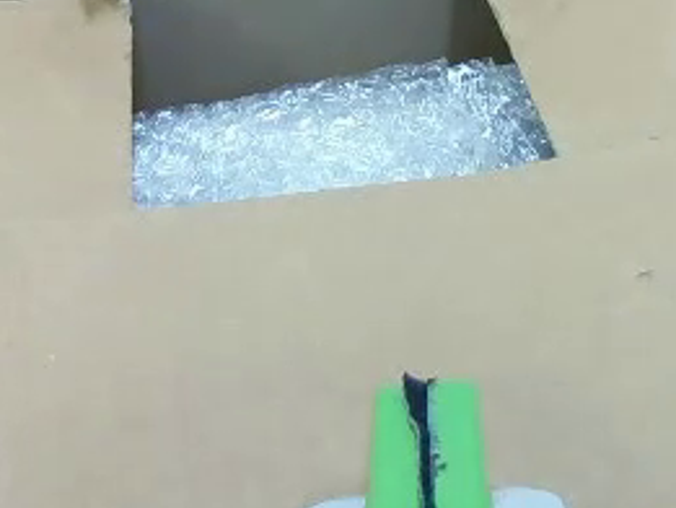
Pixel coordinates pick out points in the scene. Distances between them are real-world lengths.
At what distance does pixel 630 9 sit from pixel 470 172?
8.3 cm

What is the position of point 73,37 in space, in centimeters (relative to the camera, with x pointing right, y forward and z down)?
(-8.4, 28.2, -6.7)

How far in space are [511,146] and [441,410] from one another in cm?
12.8

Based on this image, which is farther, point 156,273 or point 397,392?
point 156,273

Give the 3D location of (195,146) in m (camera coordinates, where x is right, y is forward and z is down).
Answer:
(-0.041, 0.263, -0.030)

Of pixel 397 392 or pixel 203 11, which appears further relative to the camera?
pixel 203 11

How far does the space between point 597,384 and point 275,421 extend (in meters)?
0.062

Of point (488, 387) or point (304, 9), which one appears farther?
point (304, 9)

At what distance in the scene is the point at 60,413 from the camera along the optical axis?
175mm

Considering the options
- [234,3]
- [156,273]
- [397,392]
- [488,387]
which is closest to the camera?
[397,392]

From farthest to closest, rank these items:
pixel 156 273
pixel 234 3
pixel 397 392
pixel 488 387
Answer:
pixel 234 3 → pixel 156 273 → pixel 488 387 → pixel 397 392

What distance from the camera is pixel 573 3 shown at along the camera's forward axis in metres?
0.276

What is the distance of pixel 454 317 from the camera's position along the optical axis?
189mm

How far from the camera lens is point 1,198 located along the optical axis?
0.228 metres

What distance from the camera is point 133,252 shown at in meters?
0.204

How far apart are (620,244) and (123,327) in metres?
0.108

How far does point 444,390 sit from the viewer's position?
5.40 inches

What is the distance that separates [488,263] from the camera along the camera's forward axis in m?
0.200

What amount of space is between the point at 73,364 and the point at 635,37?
0.600 feet

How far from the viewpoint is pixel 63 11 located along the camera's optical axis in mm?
291

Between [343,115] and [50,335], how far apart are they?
0.374 ft

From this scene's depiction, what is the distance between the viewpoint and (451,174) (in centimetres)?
22.0

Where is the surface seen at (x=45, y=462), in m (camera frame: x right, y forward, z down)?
(-0.055, 0.168, 0.040)
